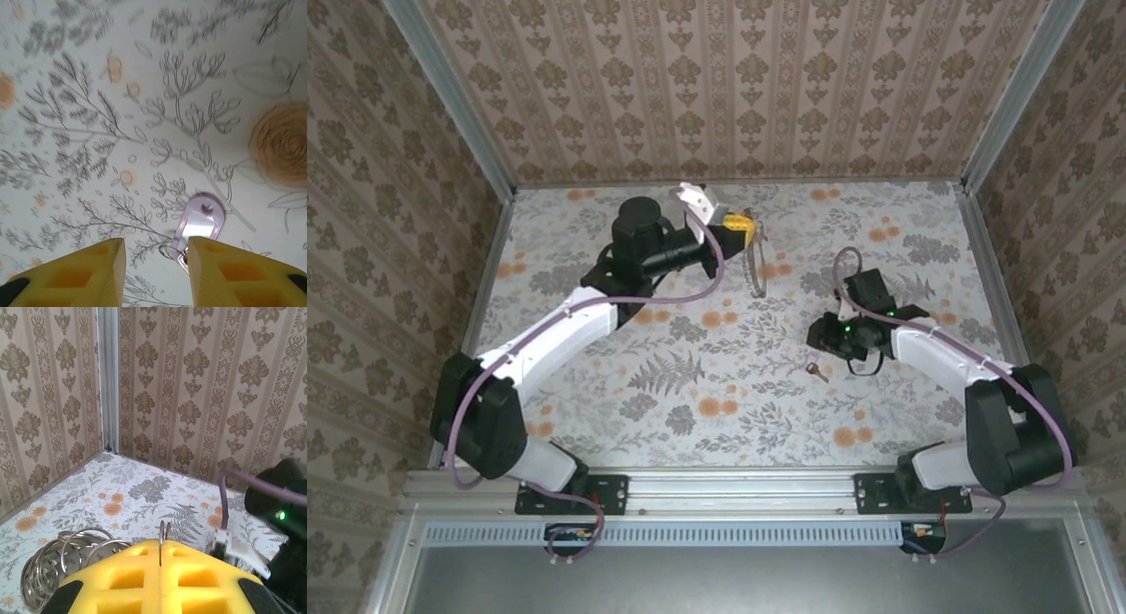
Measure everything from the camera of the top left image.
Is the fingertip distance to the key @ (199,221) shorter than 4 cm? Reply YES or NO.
NO
